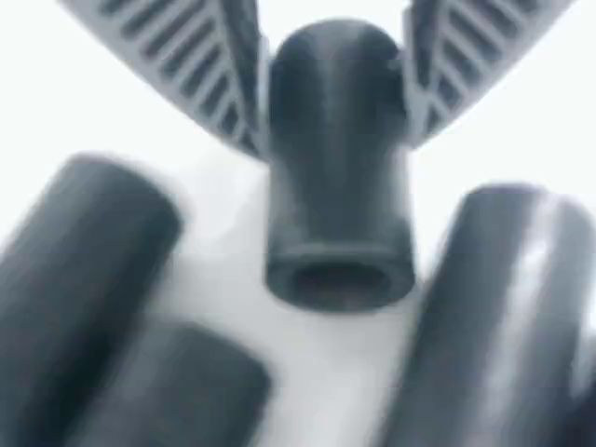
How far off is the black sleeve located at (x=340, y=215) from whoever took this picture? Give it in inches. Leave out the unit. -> 4.1
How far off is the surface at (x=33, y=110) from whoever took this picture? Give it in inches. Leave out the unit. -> 4.8
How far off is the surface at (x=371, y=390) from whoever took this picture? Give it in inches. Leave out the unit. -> 6.9
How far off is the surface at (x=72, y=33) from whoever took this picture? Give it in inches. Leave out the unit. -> 4.3
